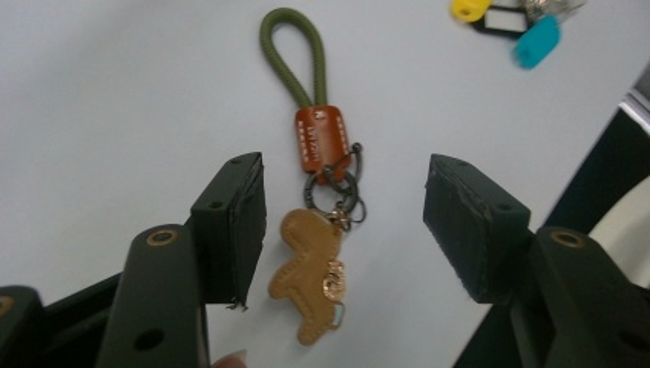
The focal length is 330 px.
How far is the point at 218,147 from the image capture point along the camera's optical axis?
16.8cm

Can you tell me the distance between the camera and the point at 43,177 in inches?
5.90

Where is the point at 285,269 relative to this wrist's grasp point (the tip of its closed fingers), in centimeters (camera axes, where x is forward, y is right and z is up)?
(3.6, -2.2, -4.1)

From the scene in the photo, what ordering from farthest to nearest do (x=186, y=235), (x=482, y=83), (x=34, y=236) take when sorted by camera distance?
(x=482, y=83) > (x=34, y=236) > (x=186, y=235)

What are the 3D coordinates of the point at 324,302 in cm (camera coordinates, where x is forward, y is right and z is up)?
(14.8, 0.0, -5.3)

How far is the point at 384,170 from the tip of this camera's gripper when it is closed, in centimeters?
8.1

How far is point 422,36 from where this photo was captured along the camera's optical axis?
207 mm

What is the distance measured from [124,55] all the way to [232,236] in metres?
0.14

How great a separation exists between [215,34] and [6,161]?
0.375 feet

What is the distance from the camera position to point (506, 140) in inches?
8.01

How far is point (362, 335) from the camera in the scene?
0.16 m

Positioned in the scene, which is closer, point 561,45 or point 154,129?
point 154,129

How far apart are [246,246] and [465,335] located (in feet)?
0.47

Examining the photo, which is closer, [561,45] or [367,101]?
[367,101]

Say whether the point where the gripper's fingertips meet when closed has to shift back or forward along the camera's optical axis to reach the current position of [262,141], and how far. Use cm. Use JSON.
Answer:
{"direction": "forward", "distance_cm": 6.6}

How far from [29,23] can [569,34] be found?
32.5cm

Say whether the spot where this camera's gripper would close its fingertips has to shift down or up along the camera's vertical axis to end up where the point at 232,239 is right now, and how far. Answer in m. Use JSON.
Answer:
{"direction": "down", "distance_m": 0.018}

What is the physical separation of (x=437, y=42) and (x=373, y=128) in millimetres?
75

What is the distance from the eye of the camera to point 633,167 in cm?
30.4

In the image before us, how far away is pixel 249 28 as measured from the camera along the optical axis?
0.608 feet

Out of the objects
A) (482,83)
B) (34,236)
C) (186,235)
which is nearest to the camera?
(186,235)

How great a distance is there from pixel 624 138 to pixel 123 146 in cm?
40.8

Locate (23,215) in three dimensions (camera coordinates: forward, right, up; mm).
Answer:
(145, -132, -14)

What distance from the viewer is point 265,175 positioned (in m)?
0.17

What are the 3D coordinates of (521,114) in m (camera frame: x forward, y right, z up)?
(0.210, 0.125, 0.044)

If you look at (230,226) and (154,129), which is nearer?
(230,226)

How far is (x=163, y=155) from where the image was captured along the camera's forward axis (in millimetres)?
162
